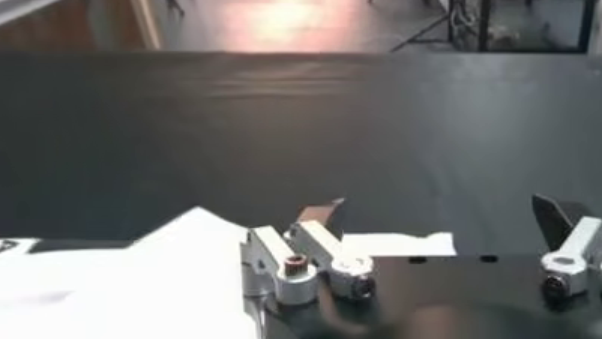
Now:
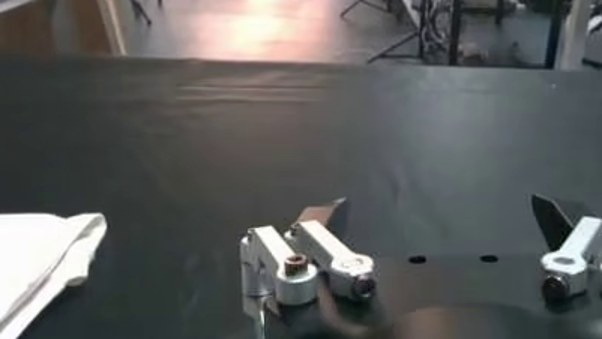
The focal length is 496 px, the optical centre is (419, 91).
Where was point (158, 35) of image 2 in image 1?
[190, 25]
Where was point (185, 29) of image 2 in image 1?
[216, 19]
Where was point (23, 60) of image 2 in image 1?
[55, 57]
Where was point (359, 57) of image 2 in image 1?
[388, 43]
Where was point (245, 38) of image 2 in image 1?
[275, 26]
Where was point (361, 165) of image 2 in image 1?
[396, 163]
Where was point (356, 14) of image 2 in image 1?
out of view
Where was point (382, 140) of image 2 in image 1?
[418, 135]
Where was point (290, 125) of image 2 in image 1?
[322, 120]
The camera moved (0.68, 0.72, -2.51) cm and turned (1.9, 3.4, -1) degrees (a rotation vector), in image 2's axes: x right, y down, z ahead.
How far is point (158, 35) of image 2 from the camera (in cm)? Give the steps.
Same point in image 1: (190, 25)
Lens distortion: small
Without the rotation = (190, 25) rotated by (-1.9, -3.4, 1) degrees = (155, 36)
Parallax in x = 155 - 158 = -3 px, too small to triangulate
Depth by eye ≈ 294.9 cm
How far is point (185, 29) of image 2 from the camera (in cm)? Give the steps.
Same point in image 1: (216, 19)
Lens distortion: small
Without the rotation = (216, 19) rotated by (-1.9, -3.4, 1) degrees = (183, 30)
Parallax in x = 183 - 185 = -2 px, too small to triangulate
Depth by eye ≈ 305.8 cm
